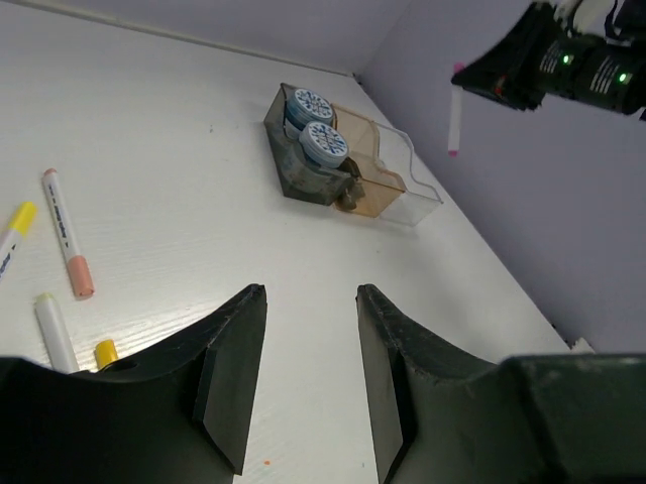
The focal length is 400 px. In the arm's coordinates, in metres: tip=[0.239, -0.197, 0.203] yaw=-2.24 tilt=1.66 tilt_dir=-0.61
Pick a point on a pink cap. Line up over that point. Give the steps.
Pink cap: at (77, 264)
Going straight down, the gripper lands at: (171, 445)
Offset right in the image ≈ -0.105 m
Offset up in the image ≈ 0.108 m
Image right, in the arm's axes = (cos(yaw), sin(yaw)) = (cos(-2.24), sin(-2.24)) = (-0.620, -0.784)
Image up, in the arm's axes = (-sin(yaw), cos(yaw)) = (0.784, -0.620)
Move = offset right × image right + offset up × image up = -0.105 × (-0.620, -0.784) + 0.108 × (0.784, -0.620) = (0.150, 0.015) m
New position = tip + move = (0.239, -0.197) + (0.150, 0.015) = (0.389, -0.182) m
Length of the move = √(0.150² + 0.015²) = 0.151 m
Already lined up (within 0.02 m)? 0.151 ≥ 0.02, so no
